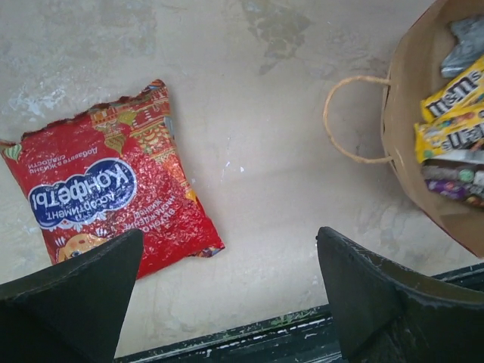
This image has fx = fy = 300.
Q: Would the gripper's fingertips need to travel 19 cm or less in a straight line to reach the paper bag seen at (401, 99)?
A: no
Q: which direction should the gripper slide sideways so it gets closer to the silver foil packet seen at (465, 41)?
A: right
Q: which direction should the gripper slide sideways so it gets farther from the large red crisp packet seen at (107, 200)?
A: right
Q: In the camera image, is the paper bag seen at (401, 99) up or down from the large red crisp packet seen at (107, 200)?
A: up
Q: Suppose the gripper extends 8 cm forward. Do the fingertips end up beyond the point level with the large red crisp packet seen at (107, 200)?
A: no
